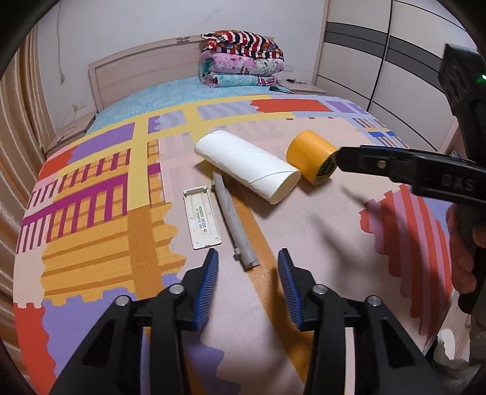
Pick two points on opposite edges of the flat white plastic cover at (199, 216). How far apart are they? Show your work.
Real size ≈ 2.4 cm
Endpoints: (187, 219), (214, 214)
Size in pixels = √((214 - 187)² + (219 - 214)²) = 27 px
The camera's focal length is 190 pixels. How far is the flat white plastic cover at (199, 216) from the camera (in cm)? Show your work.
Distance from the camera = focal length × real size / size in pixels = 190 × 2.4 / 27 = 16.9 cm
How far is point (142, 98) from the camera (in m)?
1.114
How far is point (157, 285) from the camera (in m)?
0.119
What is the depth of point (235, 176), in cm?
16.2
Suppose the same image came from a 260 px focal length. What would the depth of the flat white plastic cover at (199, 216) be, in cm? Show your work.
Distance from the camera = focal length × real size / size in pixels = 260 × 2.4 / 27 = 23.1 cm
